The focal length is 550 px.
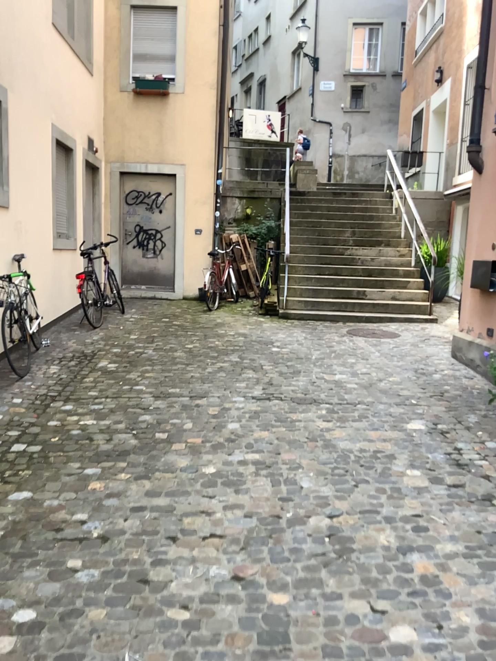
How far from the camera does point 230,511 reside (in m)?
2.88

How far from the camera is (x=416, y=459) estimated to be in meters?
3.49

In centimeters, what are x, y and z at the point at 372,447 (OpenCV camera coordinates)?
(85, 84, 369)

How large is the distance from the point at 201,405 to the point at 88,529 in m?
1.84

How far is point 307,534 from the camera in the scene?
105 inches

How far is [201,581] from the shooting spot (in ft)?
7.66

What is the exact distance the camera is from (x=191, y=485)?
10.3ft

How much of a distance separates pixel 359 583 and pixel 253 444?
4.89 ft

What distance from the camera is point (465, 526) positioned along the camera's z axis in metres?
2.75

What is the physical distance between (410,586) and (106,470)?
1.86 metres

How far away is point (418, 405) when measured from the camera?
4504mm

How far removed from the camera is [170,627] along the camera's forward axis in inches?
81.7

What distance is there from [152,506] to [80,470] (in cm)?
65

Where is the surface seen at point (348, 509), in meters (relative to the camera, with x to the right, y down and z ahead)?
(0.54, 0.99, 2.91)

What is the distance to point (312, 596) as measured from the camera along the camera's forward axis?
2.25m

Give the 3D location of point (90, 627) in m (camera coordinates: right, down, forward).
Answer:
(-0.59, 1.15, 2.07)
